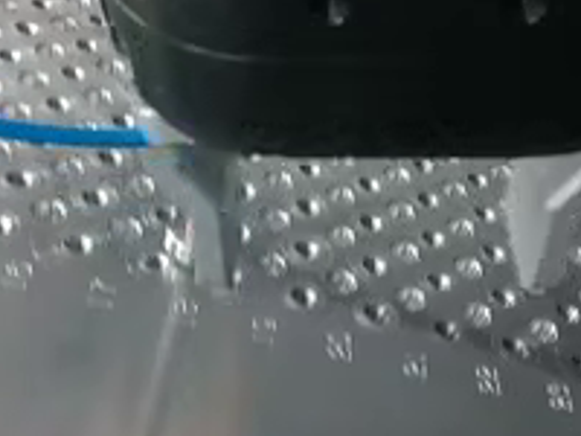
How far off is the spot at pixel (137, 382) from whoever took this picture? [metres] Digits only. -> 0.197
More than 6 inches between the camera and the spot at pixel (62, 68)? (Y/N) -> Y
